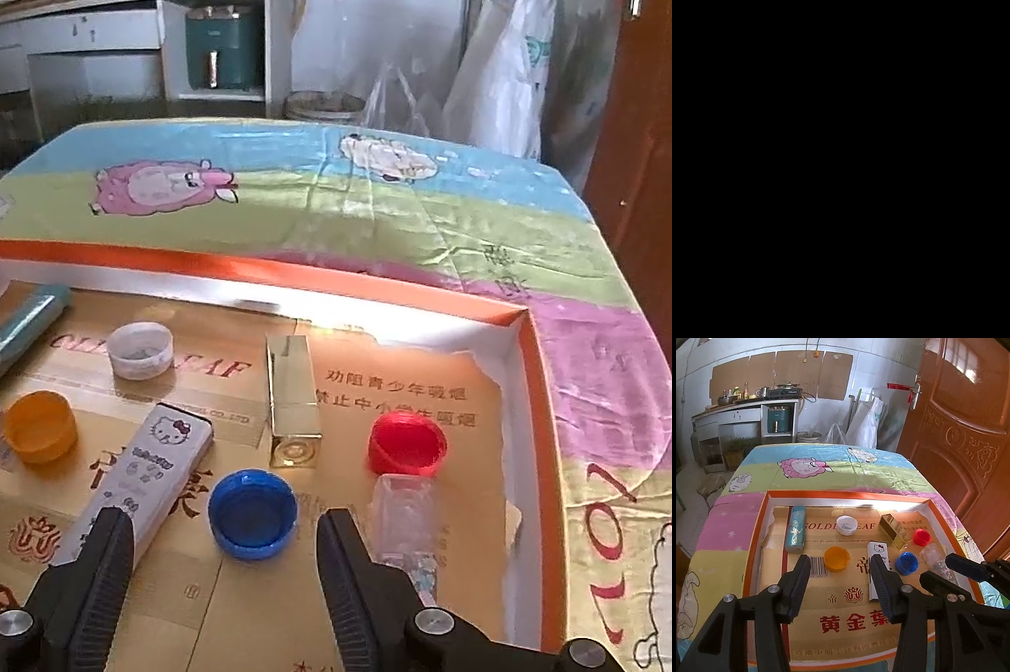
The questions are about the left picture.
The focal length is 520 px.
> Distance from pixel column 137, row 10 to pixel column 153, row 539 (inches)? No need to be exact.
63 inches.
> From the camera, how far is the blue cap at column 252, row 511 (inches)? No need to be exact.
7 inches.
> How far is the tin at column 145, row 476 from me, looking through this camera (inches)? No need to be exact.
7 inches.
